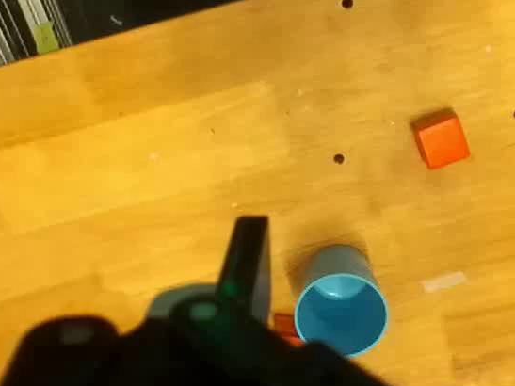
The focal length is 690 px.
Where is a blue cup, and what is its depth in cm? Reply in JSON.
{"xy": [344, 314], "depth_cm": 63.3}
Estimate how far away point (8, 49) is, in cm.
121.5
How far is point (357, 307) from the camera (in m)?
0.63
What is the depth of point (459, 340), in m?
0.66
